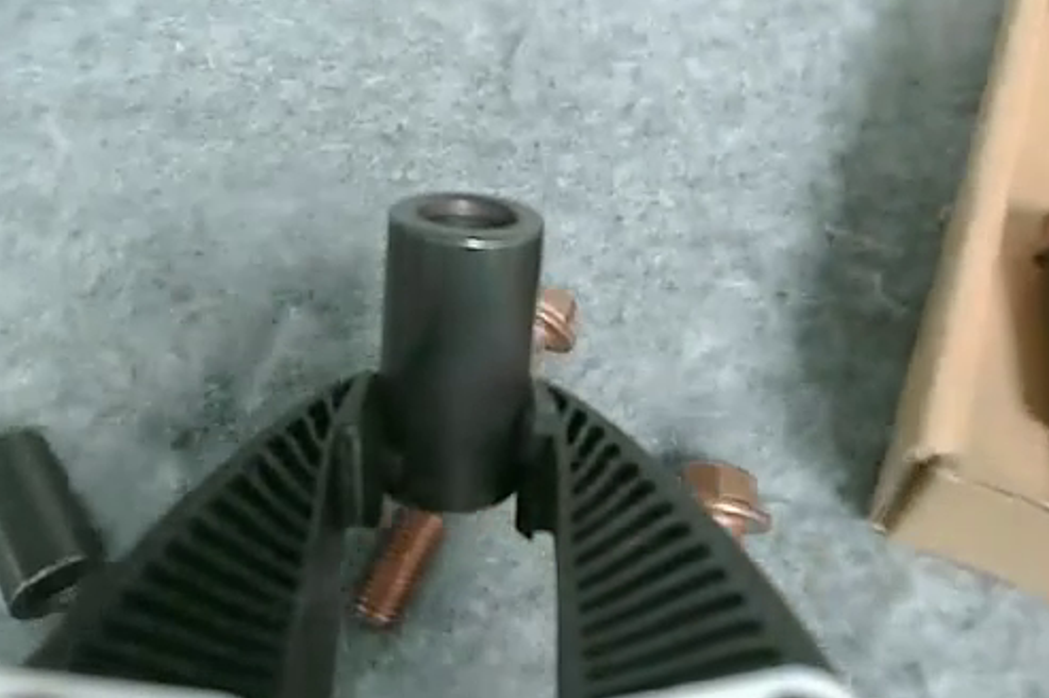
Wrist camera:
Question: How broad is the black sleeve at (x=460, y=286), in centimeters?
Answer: 1.9cm

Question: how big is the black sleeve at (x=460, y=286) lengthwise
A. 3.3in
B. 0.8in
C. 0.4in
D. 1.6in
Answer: D. 1.6in

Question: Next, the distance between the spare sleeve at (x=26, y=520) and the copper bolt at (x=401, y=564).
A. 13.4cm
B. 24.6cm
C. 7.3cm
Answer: C. 7.3cm

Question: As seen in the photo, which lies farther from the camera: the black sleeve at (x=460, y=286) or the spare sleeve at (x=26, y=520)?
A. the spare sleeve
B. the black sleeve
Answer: A. the spare sleeve

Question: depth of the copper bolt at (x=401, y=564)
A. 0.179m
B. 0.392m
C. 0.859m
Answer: A. 0.179m

